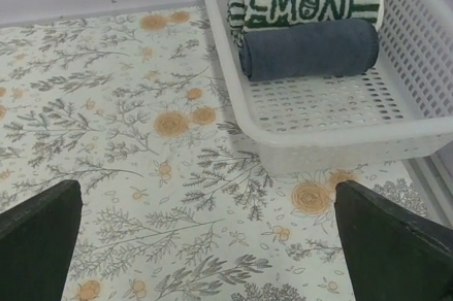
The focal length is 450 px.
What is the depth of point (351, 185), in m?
0.139
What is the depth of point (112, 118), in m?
0.537
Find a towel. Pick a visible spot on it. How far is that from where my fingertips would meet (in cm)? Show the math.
Where the fingertips would meet: at (206, 188), depth ≈ 14.9 cm
Towel: at (319, 48), depth ≈ 52.8 cm
Forward = object depth − fingertip depth = 52.8 − 14.9 = 37.9 cm
Right of the fingertips ≈ 13.1 cm
Down from the fingertips ≈ -12.1 cm
Total distance = √(forward² + right² + down²) = √(37.9² + 13.1² + (-12.1)²) = 41.9 cm
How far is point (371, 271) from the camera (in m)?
0.117
